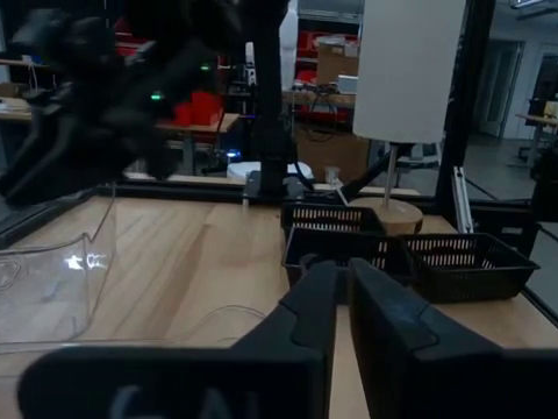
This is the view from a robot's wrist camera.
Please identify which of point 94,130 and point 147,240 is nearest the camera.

Point 94,130.

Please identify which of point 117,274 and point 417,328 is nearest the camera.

Point 417,328.

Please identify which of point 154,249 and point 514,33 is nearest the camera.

Point 154,249.

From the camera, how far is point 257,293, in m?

0.475m.

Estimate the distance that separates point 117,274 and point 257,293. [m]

0.186m.

